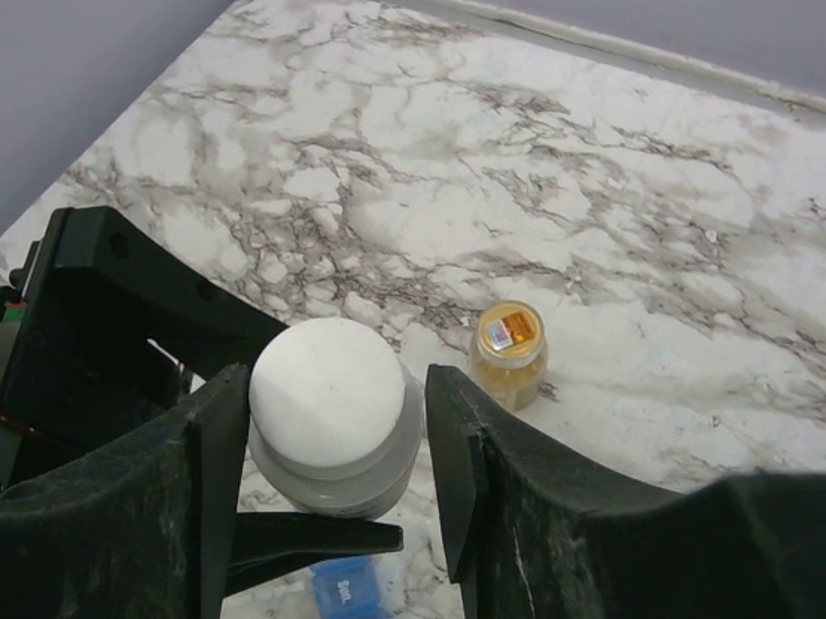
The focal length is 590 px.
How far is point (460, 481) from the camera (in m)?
0.103
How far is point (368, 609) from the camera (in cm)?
35.8
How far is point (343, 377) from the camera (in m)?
0.144
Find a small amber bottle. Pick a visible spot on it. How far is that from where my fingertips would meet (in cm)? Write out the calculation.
Where the fingertips would meet: pixel (337, 376), depth ≈ 14.9 cm
Small amber bottle: pixel (511, 350), depth ≈ 34.3 cm
Ahead = object depth − fingertip depth = 34.3 − 14.9 = 19.4 cm
Right of the fingertips ≈ 9.3 cm
Down from the fingertips ≈ 0.8 cm
Straight-line distance = √(ahead² + right² + down²) = √(19.4² + 9.3² + 0.8²) = 21.5 cm
